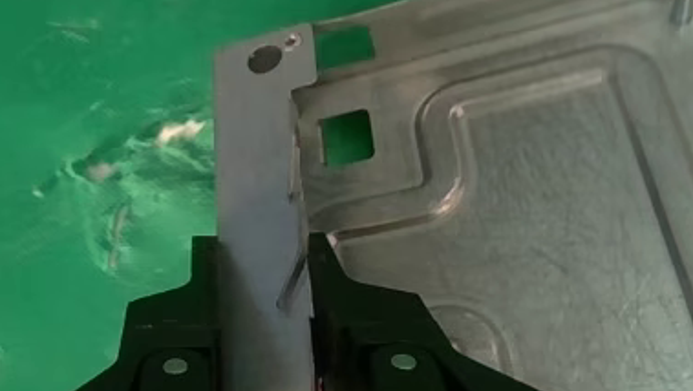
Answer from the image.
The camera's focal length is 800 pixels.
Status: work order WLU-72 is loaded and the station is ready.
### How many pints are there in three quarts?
Six pints

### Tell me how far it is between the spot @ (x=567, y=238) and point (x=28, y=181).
about 14.8 centimeters

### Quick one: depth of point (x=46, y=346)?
about 20.7 centimeters

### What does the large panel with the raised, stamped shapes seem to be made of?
Metal

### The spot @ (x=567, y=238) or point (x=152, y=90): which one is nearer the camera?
the spot @ (x=567, y=238)

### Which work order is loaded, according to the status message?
The loaded work order is WLU-72.

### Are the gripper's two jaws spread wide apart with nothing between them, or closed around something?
Closed around something

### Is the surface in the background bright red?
No, the background surface is green.

